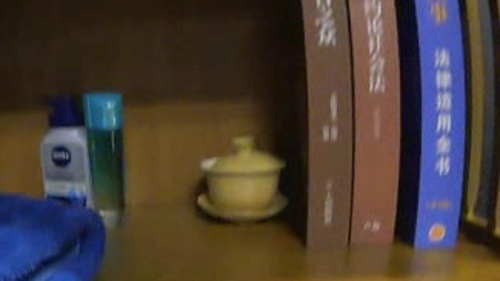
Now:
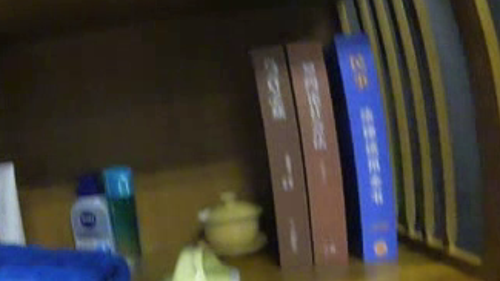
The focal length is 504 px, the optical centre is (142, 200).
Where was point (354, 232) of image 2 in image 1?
[406, 208]
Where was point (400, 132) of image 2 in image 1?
[474, 87]
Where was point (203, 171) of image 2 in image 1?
[214, 108]
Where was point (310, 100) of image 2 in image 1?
[369, 28]
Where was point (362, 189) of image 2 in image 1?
[424, 153]
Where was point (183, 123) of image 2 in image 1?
[194, 48]
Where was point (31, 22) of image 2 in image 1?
out of view
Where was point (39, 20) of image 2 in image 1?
out of view
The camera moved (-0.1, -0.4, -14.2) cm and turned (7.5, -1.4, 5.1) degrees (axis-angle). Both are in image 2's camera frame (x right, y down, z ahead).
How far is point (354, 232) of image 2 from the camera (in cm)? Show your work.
In image 1: (406, 208)
Lens distortion: too large to triangulate
Estimated depth ≈ 50.9 cm
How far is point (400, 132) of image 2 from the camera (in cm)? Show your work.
In image 1: (474, 87)
Lens distortion: too large to triangulate
Estimated depth ≈ 50.1 cm
